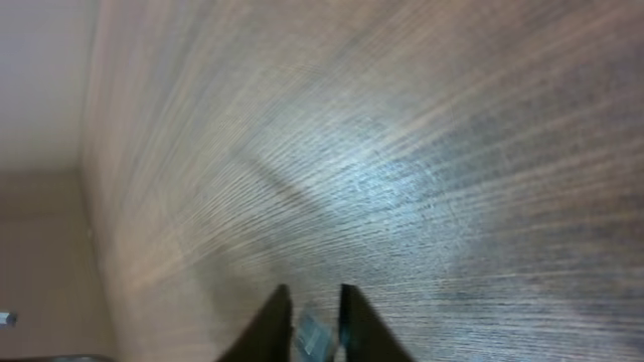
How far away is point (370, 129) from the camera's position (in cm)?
14.0

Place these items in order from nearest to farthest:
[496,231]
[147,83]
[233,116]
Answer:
[496,231], [233,116], [147,83]

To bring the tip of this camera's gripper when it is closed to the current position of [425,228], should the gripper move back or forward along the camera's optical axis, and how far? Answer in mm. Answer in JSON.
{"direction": "forward", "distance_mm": 33}

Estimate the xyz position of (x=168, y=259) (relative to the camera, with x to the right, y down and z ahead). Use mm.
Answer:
(-173, 92, 374)

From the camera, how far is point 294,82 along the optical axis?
17.1 centimetres

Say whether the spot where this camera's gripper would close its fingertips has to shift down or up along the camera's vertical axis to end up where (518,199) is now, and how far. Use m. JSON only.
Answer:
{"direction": "up", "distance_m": 0.029}

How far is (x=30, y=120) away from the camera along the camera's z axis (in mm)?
629

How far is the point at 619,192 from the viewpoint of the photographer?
0.277ft

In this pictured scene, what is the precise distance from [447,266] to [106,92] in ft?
1.767

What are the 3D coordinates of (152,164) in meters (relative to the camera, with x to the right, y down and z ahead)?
(-0.189, -0.018, 0.369)

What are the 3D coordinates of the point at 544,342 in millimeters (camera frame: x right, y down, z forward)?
(72, 51, 102)

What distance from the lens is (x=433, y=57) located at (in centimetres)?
11.5

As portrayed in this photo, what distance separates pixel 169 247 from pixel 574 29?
383 mm

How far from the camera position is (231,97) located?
0.220 metres

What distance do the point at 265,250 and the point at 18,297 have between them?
2.760 feet

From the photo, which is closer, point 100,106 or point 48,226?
point 100,106

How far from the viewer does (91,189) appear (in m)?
0.714

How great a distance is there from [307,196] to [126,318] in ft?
2.081

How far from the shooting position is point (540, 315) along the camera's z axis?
0.334 feet

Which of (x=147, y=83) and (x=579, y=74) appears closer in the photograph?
(x=579, y=74)

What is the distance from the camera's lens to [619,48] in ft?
0.265

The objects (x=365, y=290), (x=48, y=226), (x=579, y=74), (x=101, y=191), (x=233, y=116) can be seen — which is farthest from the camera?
(x=48, y=226)

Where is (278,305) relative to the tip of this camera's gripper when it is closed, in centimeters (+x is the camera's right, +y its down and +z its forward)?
(-1.0, -0.4, -1.3)

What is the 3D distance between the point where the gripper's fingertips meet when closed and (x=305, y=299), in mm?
103

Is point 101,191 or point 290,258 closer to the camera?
point 290,258

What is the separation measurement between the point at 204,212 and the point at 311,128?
0.156 meters

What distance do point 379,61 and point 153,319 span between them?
0.492 metres
